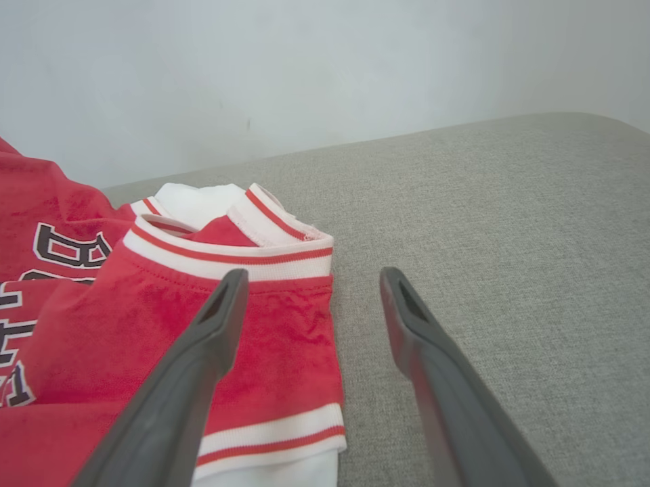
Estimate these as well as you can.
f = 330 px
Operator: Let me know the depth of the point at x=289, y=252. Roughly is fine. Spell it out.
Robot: One hundred forty-five millimetres
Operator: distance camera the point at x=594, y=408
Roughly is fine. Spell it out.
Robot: One hundred twenty-five millimetres
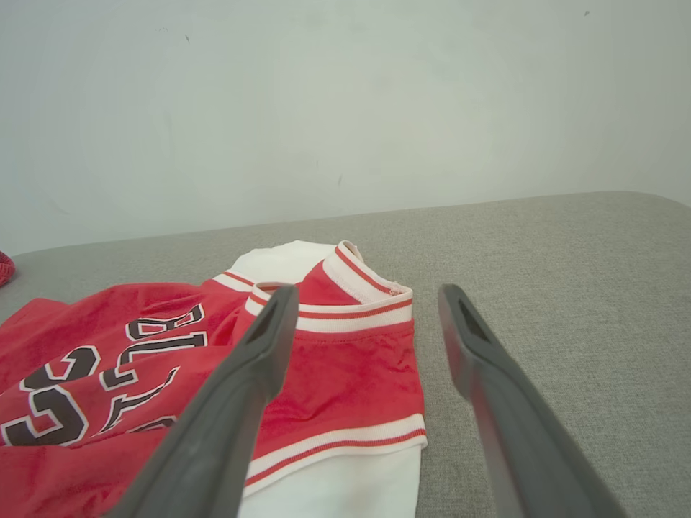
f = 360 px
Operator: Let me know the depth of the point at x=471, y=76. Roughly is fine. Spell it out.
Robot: Four hundred eighty-three millimetres
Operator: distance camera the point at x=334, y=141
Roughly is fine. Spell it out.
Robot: Five hundred sixty-one millimetres
